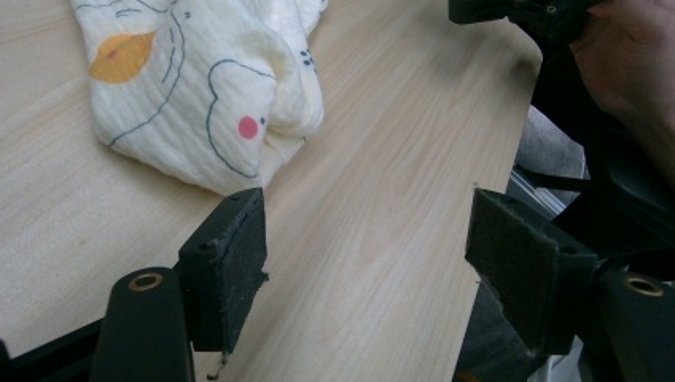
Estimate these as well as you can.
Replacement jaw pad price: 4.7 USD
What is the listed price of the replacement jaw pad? 4.7 USD
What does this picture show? A black two-jawed gripper is held open over a light wood-grain table with a crumpled patterned fabric on it, and part of a person's hand is visible at the upper right.
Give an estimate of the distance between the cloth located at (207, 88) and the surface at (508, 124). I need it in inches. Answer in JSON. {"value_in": 10}
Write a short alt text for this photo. Gripper jaws over a wooden table
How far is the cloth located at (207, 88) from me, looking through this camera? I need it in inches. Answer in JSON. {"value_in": 5}
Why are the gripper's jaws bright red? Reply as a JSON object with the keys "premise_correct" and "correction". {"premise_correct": false, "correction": "The gripper's jaws are black, not bright red."}
